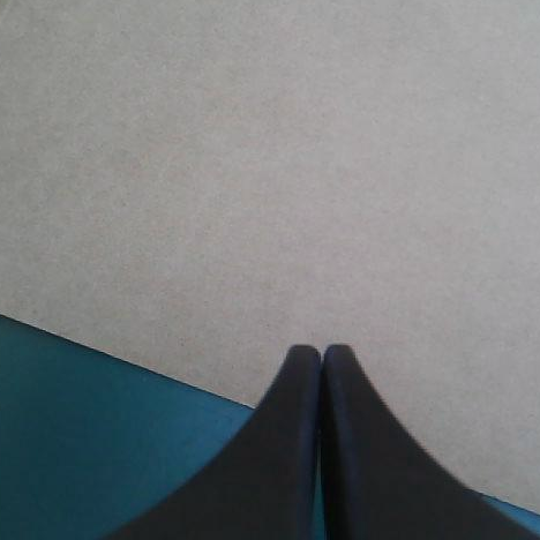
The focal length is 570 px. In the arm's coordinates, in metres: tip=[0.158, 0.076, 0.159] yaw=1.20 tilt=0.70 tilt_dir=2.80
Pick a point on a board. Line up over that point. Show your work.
Board: pixel (315, 159)
Going straight down, the gripper lands at: (319, 406)
Offset right in the image ≈ -0.003 m
Offset up in the image ≈ 0.094 m
Image right, in the arm's axes = (cos(yaw), sin(yaw)) = (cos(1.20), sin(1.20)) = (0.362, 0.932)
Image up, in the arm's axes = (-sin(yaw), cos(yaw)) = (-0.932, 0.362)
Move = offset right × image right + offset up × image up = -0.003 × (0.362, 0.932) + 0.094 × (-0.932, 0.362) = (-0.089, 0.031) m
Goal = tip + move = (0.158, 0.076) + (-0.089, 0.031) = (0.069, 0.107) m
Length of the move = √((-0.089)² + 0.031²) = 0.094 m
Lined up before moving (within 0.02 m)? 0.094 ≥ 0.02, so no
